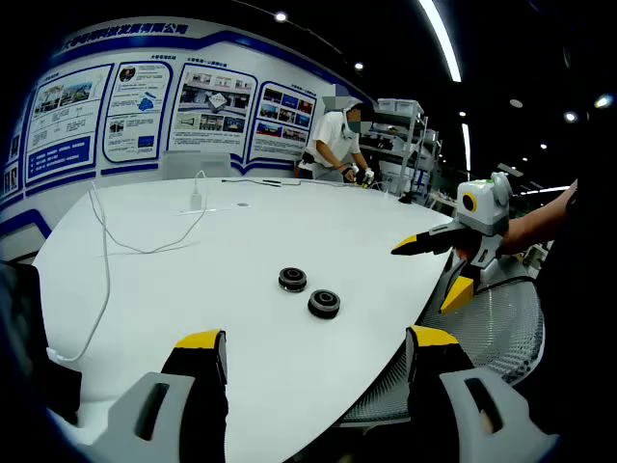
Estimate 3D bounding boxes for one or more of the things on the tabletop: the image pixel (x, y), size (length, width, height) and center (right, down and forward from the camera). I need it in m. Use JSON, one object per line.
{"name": "black round wheel", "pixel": [323, 304], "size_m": [0.040, 0.035, 0.021], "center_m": [0.020, 0.101, 0.265]}

